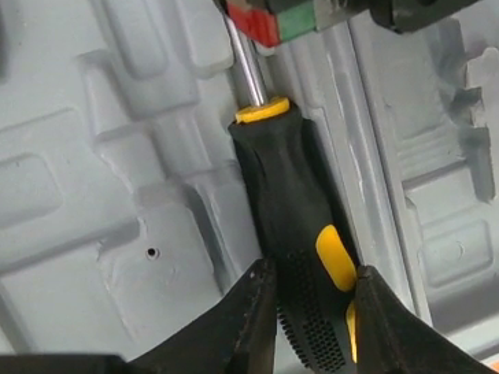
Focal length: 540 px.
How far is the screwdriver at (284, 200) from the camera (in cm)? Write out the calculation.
Real size ≈ 1.9 cm
Endpoints: (252, 209), (323, 190)
Apparent size = √((323 − 252)² + (209 − 190)²) = 73 px
Distance from the camera = focal length × real size / apparent size = 540 × 1.9 / 73 = 14.1 cm
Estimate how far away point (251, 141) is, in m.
0.127
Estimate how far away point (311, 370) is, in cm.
15.9
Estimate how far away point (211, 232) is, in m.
0.138
